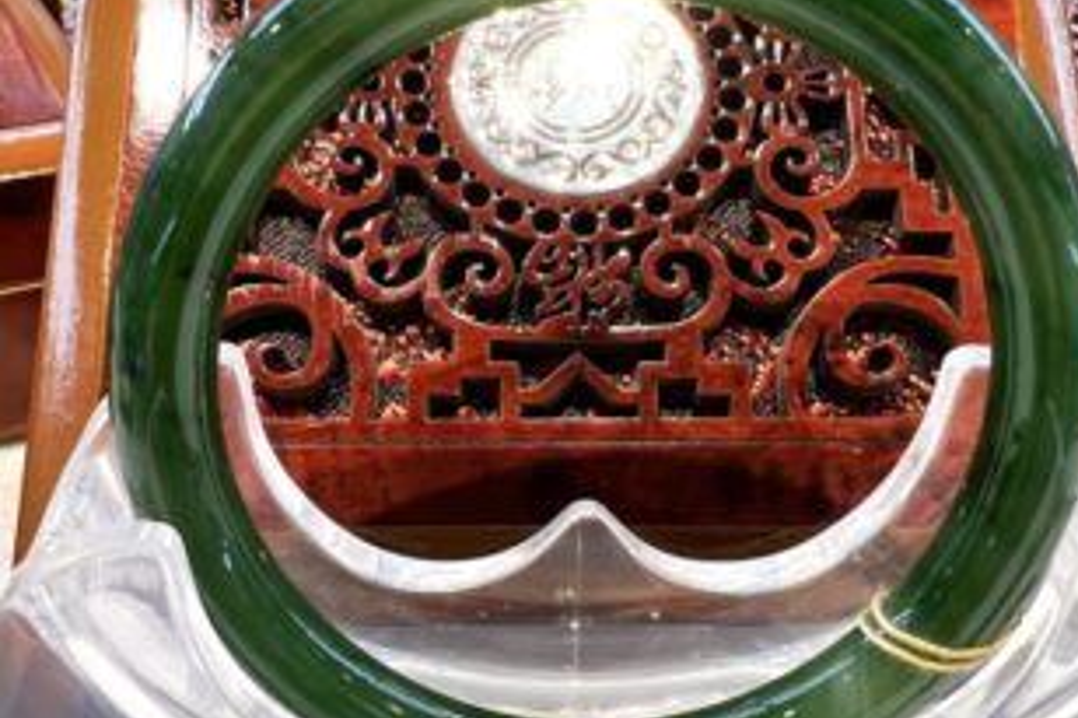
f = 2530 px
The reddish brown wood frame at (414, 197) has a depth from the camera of 24.9cm.
